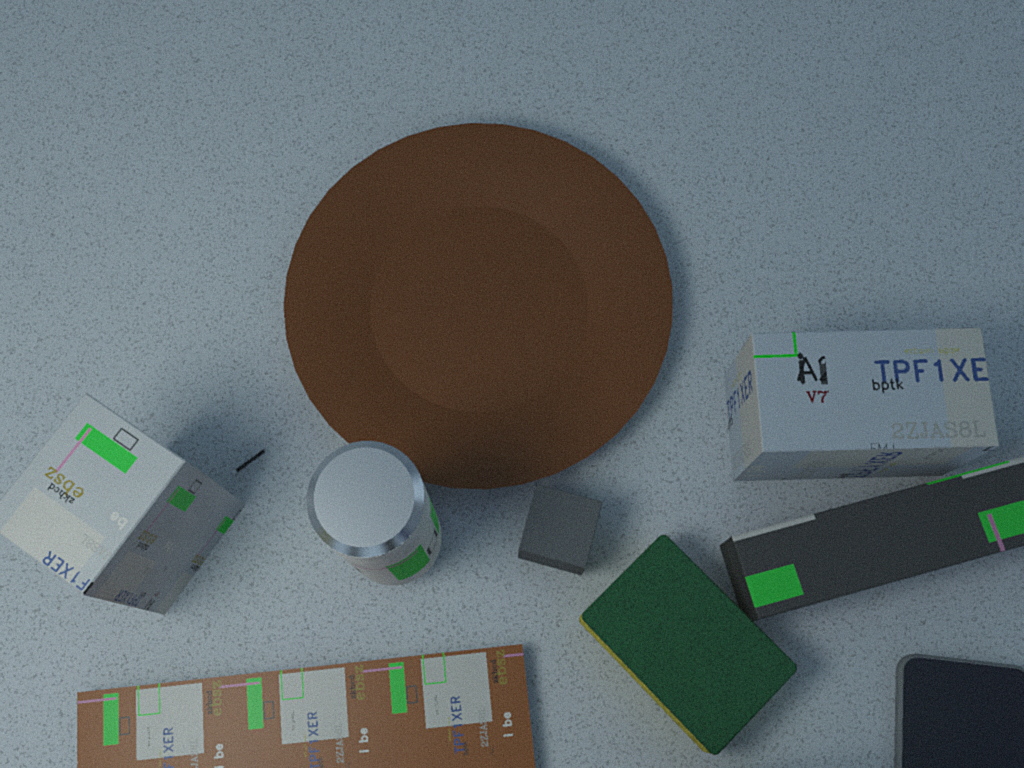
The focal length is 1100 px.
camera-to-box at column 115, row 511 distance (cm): 50.3
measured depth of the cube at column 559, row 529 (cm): 58.5
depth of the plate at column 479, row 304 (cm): 65.5
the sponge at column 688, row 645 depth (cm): 57.5
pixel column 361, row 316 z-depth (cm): 65.1
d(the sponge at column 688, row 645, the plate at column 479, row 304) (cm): 22.9
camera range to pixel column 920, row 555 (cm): 58.0
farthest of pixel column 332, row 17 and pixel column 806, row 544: pixel column 332, row 17
